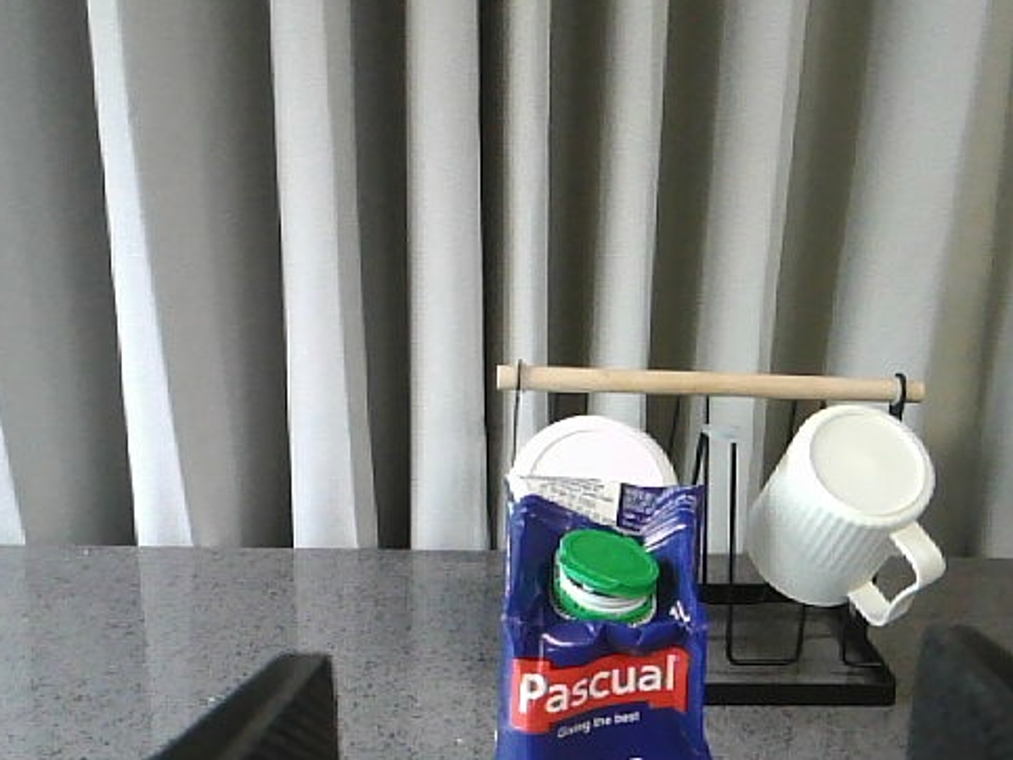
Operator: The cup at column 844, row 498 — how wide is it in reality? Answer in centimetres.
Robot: 9.8 cm
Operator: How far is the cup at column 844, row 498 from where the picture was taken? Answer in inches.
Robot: 20.8 in
